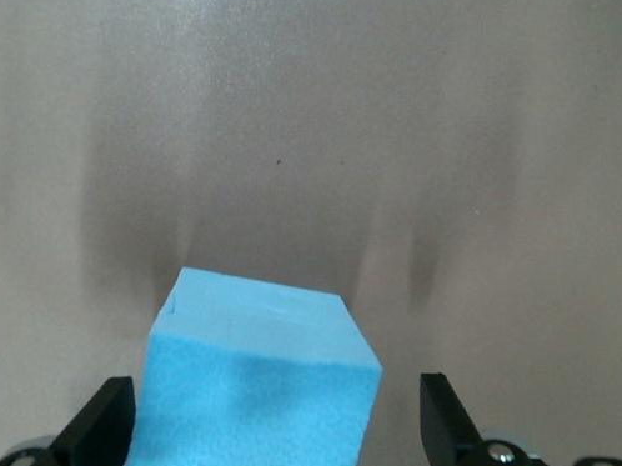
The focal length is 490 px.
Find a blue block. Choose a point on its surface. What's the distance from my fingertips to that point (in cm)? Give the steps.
Where the fingertips would meet: pixel (278, 382), depth ≈ 16.4 cm
Blue block: pixel (261, 374), depth ≈ 12.0 cm
Forward = object depth − fingertip depth = 12.0 − 16.4 = -4.4 cm
Right of the fingertips ≈ -0.1 cm
Down from the fingertips ≈ -1.8 cm
Distance = √(forward² + right² + down²) = √((-4.4)² + (-0.1)² + (-1.8)²) = 4.8 cm
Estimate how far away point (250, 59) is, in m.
0.164
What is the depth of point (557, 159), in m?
0.182
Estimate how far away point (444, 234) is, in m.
0.180
